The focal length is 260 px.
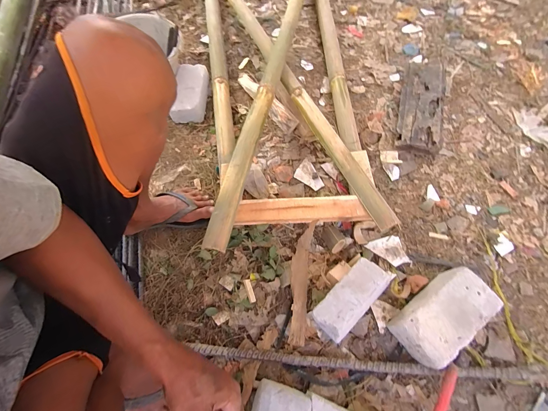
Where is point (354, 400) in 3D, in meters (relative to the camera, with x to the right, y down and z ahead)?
(0.172, 0.416, 0.558)

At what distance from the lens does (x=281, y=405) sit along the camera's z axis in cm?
47.7

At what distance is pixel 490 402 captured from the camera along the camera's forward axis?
1.753 feet

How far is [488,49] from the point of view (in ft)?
3.307

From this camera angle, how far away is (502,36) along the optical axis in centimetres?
103.0

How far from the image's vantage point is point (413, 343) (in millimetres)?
530

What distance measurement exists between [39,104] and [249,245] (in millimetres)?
504

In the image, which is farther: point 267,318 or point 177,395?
point 267,318

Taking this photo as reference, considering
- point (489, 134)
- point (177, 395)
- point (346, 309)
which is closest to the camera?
point (177, 395)

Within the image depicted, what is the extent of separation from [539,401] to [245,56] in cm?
127.2

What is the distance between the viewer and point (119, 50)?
0.941 ft

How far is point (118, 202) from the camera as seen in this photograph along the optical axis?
40.8 centimetres

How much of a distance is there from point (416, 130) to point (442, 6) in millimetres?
773

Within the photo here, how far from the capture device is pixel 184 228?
72.0 centimetres

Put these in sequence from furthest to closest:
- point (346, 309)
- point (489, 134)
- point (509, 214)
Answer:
point (489, 134)
point (509, 214)
point (346, 309)

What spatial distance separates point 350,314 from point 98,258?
46.6 cm

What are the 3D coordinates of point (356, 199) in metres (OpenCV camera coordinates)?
(0.208, -0.016, 0.663)

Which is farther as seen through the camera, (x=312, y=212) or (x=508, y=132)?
(x=508, y=132)

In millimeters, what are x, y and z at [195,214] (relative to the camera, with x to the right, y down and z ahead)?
(-210, 25, 704)

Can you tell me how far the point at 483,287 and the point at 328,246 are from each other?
332mm

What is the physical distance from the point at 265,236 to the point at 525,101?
0.995 meters

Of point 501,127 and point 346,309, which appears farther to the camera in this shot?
point 501,127

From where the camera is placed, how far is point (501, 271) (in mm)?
658
